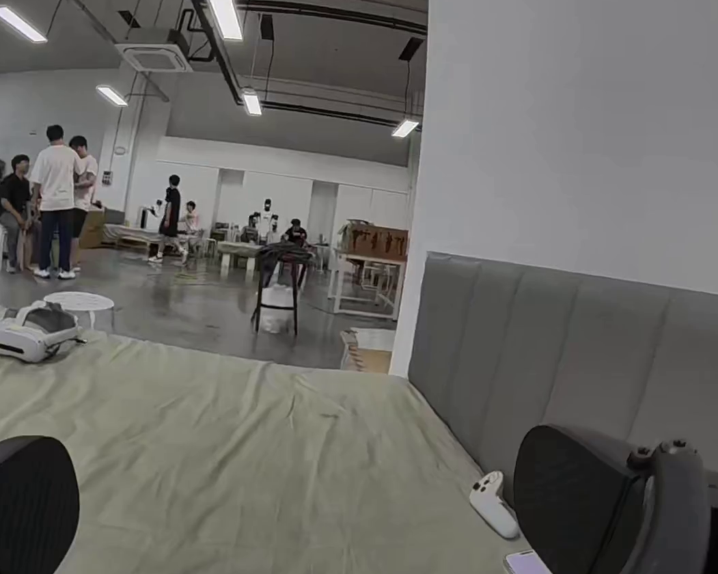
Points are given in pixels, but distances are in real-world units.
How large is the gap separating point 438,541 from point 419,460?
0.222m

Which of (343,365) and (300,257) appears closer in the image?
(343,365)

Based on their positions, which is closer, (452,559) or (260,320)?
(452,559)

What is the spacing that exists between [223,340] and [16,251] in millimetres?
2844

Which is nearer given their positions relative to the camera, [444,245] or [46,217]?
[444,245]

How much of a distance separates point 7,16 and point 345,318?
615.0cm

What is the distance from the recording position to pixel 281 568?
37.2 centimetres

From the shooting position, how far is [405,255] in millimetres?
4508

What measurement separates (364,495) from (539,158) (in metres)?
0.678

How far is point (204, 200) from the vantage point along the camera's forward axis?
22.134 ft

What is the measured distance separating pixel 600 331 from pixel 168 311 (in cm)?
350.8

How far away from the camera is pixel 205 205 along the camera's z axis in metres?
6.752

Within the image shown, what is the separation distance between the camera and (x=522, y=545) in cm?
45.3

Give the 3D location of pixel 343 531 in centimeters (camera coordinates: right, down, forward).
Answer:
(-0.9, 32.8, 46.2)

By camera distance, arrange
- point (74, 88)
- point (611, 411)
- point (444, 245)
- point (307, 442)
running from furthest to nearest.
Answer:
point (74, 88) → point (444, 245) → point (307, 442) → point (611, 411)

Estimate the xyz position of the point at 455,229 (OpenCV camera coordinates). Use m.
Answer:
(0.286, -0.162, 1.120)

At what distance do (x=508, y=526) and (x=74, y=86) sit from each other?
9.442m

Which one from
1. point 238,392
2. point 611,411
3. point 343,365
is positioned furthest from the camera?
point 343,365

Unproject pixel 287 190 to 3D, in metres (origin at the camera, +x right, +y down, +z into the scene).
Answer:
(-1.313, -1.809, 7.030)

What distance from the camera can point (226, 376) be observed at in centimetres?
90.7

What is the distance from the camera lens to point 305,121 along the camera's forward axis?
7182 millimetres

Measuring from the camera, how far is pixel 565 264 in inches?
23.46

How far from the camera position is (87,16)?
13.933 feet
